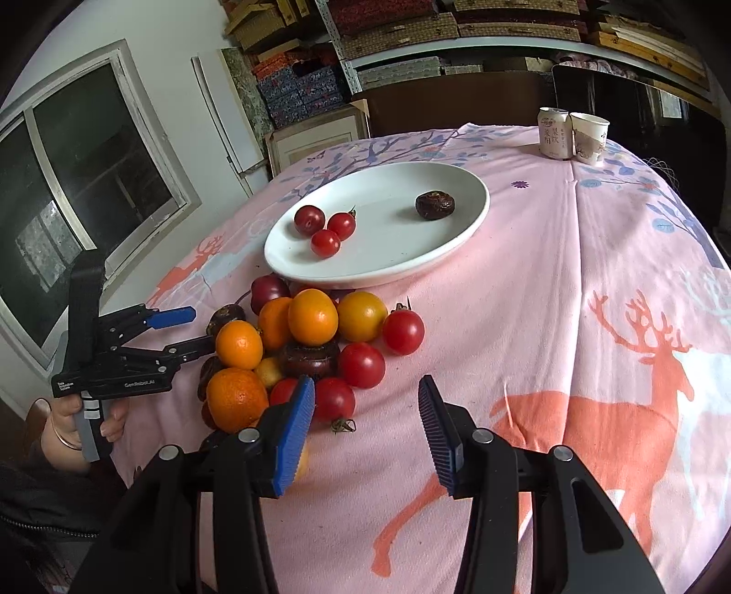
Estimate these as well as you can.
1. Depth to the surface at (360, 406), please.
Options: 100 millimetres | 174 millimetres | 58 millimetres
174 millimetres
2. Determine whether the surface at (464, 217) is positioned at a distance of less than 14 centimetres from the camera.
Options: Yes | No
No
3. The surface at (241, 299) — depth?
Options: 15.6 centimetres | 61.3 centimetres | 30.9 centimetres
30.9 centimetres
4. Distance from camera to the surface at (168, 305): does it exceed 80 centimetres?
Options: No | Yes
No
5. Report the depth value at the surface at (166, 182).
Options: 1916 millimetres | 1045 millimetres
1045 millimetres
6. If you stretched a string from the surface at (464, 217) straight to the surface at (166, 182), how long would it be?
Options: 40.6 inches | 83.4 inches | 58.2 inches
58.2 inches
